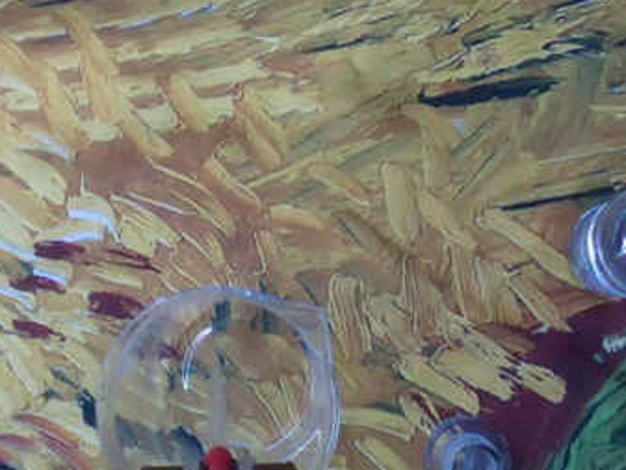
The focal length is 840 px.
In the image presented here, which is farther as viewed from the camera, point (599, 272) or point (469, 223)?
point (469, 223)

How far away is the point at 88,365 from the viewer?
39.6 centimetres

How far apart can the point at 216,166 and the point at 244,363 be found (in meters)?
0.10

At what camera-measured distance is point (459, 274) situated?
1.314 feet

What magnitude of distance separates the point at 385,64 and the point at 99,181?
149 mm

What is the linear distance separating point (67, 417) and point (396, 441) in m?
0.16

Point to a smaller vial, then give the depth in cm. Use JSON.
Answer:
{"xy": [470, 457], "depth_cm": 39.2}

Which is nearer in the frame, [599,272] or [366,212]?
[599,272]

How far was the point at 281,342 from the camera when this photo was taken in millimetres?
397

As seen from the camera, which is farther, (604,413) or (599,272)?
(604,413)

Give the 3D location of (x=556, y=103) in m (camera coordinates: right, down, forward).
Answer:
(0.113, -0.062, 0.407)

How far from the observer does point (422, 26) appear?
0.41 meters

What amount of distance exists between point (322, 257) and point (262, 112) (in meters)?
0.08

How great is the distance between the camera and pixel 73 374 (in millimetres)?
395

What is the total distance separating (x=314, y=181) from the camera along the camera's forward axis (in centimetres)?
40.4

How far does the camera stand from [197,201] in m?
0.40

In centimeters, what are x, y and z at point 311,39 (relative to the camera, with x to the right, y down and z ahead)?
(-0.1, -9.4, 40.9)

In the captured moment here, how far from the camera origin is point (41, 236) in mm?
400
